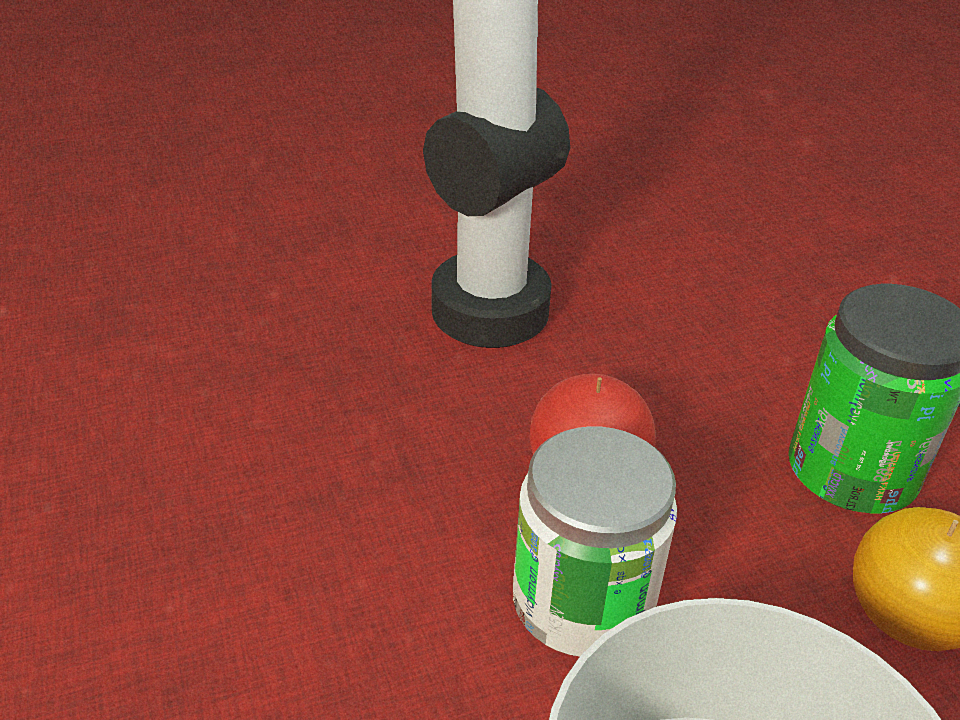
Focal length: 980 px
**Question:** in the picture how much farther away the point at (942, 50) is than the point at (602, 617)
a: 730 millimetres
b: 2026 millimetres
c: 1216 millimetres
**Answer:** a

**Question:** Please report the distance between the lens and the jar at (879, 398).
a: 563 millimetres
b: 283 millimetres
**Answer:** a

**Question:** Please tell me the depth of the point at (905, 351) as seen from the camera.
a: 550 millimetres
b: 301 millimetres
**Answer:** a

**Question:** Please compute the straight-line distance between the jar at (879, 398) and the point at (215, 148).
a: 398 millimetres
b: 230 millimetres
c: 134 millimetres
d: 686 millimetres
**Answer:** d

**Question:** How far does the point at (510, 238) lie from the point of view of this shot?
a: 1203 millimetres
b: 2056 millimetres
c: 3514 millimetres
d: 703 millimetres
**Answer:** d

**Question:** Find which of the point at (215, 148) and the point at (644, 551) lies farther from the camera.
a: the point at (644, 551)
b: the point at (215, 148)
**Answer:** b

